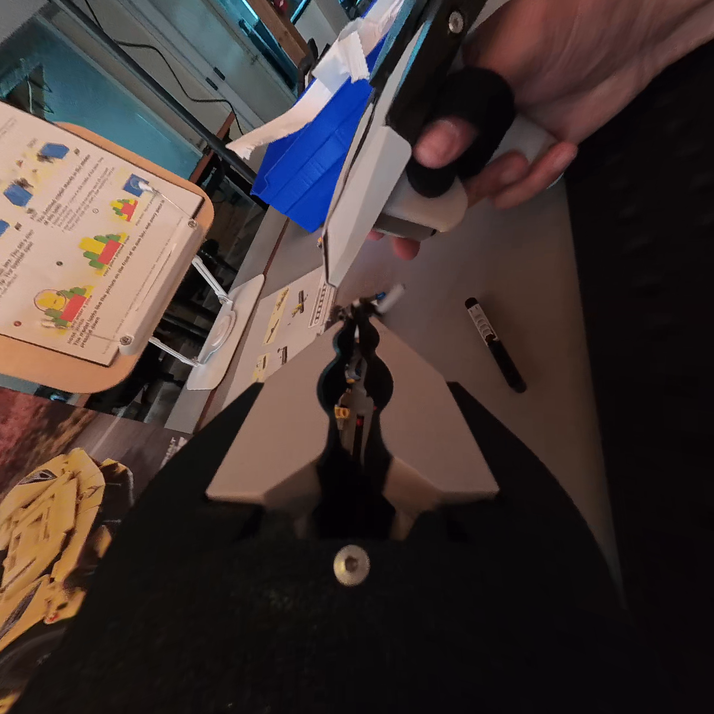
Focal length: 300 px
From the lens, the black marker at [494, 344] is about 178 mm away.
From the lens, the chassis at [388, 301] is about 252 mm away.
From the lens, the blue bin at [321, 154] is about 373 mm away.
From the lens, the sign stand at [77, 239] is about 390 mm away.
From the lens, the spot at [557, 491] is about 65 mm away.
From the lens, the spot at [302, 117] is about 345 mm away.
